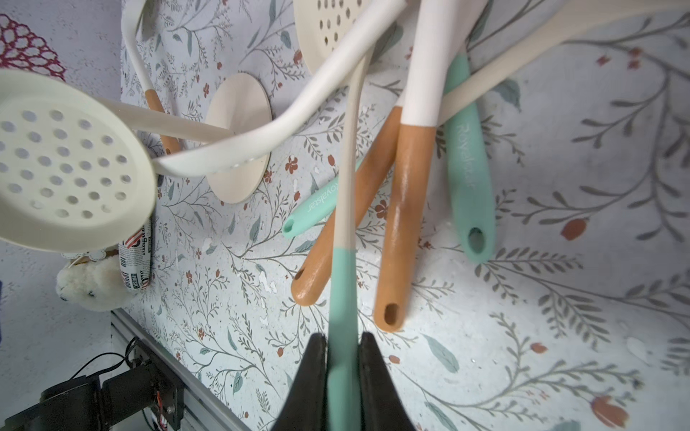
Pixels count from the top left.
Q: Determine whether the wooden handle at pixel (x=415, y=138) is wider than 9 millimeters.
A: yes
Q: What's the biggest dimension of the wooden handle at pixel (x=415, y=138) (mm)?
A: Looks like 116 millimeters.
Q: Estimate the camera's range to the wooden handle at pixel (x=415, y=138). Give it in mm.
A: The depth is 129 millimeters.
